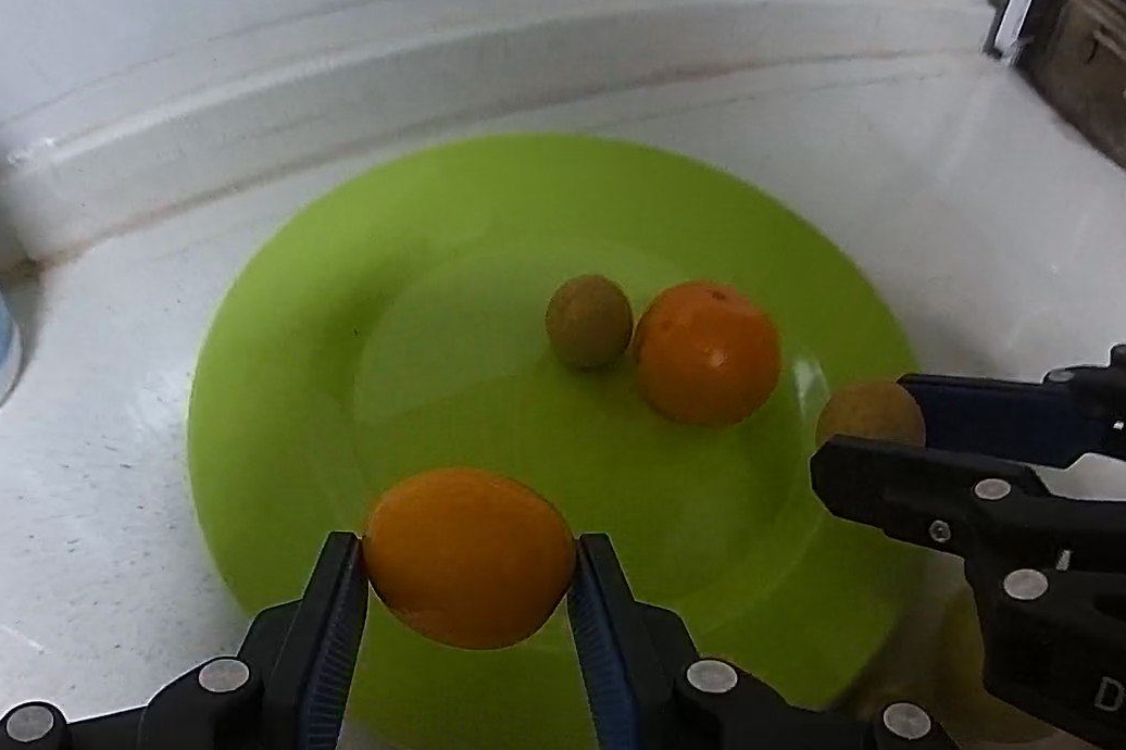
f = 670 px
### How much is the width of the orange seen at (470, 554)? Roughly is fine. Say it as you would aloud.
Four centimetres

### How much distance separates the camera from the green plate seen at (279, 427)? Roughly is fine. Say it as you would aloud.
Eighteen centimetres

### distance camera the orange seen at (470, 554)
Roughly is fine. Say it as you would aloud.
Ten centimetres

